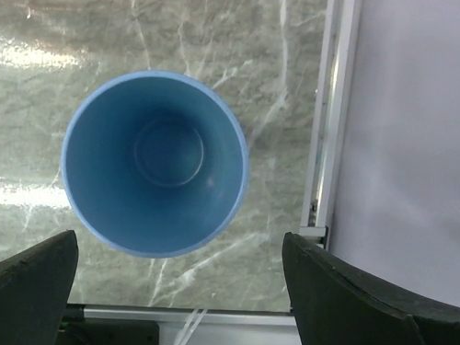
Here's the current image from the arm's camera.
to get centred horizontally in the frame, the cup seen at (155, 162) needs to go right.
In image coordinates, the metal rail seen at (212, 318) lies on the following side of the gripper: right.
